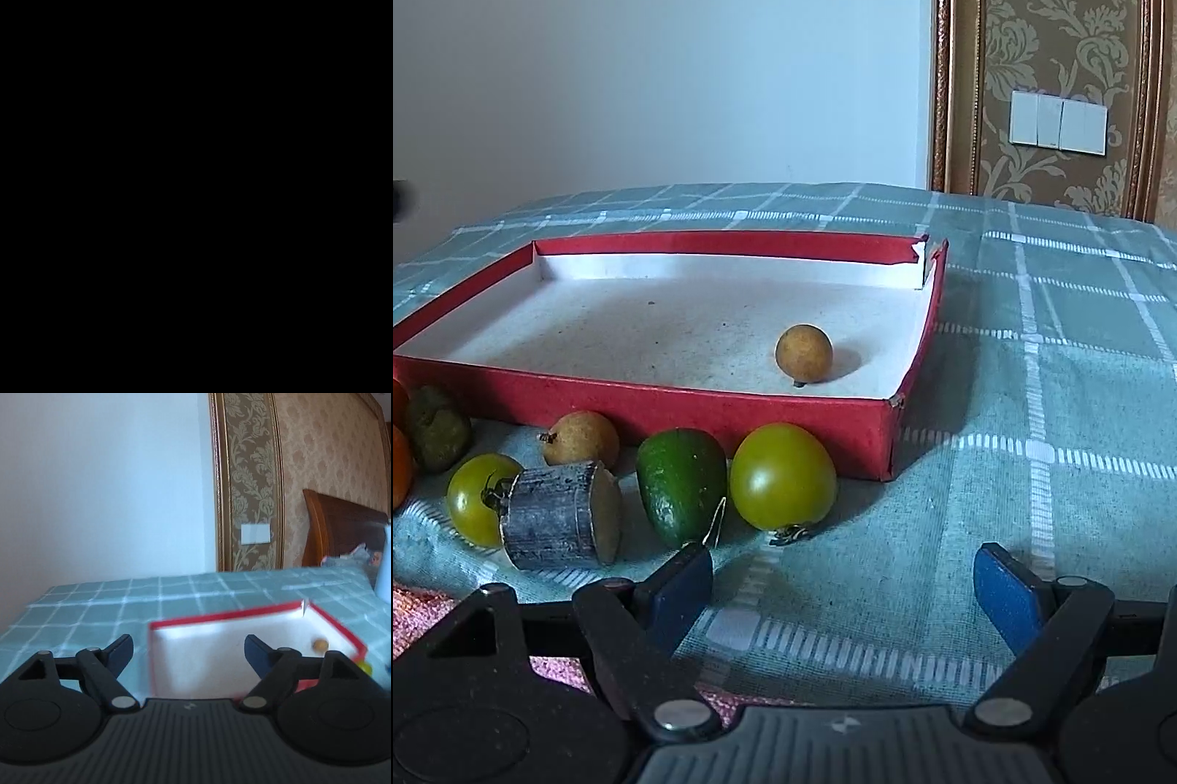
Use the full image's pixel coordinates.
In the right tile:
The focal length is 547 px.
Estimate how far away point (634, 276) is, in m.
0.364
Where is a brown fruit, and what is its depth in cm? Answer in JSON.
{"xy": [583, 437], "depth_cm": 18.4}
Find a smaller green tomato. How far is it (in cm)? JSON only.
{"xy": [477, 499], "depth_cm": 15.0}
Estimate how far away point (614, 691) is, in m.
0.061
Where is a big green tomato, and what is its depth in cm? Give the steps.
Pixel: (782, 477)
Opposite edges: (749, 433), (812, 526)
Size in the image = √((812 - 749)² + (526 - 433)²) = 112 px
Actual size ≈ 3.5 cm
Depth = focal length · actual size / size in the image = 547 · 3.5 / 112 = 17.1 cm
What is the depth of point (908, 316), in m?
0.305
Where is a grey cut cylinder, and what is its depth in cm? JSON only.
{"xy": [562, 517], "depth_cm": 14.3}
